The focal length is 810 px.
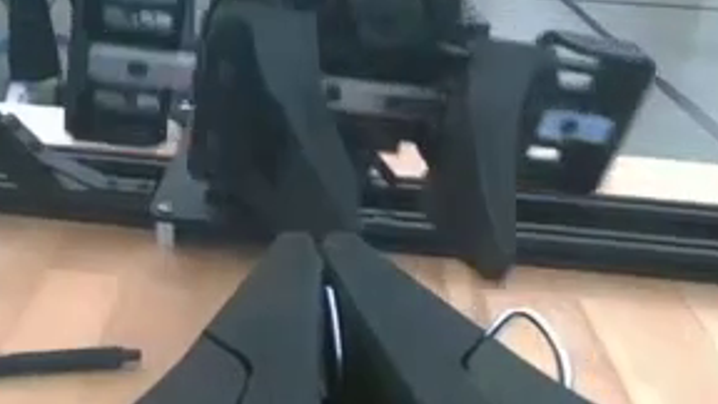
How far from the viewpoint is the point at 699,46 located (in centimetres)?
387.6

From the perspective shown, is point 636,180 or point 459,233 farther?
point 636,180

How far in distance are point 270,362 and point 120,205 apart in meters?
0.458

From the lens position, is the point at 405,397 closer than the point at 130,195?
Yes

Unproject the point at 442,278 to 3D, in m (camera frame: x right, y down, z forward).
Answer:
(0.048, 0.045, 0.503)

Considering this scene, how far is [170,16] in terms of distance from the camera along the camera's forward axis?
0.758ft

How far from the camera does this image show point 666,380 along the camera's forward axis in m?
0.442

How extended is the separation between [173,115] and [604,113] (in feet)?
0.458

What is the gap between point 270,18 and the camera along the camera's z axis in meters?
0.223

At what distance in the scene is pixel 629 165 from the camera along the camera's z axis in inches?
26.03

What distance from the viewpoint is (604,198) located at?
586mm

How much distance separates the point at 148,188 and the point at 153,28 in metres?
0.292

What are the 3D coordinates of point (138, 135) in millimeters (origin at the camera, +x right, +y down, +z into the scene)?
(-71, -21, 255)

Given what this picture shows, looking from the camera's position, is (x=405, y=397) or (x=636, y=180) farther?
(x=636, y=180)

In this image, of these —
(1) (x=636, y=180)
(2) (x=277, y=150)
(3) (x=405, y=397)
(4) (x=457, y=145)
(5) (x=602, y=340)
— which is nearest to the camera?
(3) (x=405, y=397)

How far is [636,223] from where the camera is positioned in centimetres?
56.6

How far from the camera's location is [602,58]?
0.870ft

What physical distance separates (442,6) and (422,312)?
7.60 inches

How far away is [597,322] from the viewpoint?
0.480m

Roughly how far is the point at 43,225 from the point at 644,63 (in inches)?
14.85

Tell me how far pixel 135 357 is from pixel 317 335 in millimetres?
336

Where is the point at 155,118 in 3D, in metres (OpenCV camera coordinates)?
(-0.065, -0.027, 0.253)

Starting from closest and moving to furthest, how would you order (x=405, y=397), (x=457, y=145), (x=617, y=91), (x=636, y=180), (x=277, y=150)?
1. (x=405, y=397)
2. (x=277, y=150)
3. (x=457, y=145)
4. (x=617, y=91)
5. (x=636, y=180)
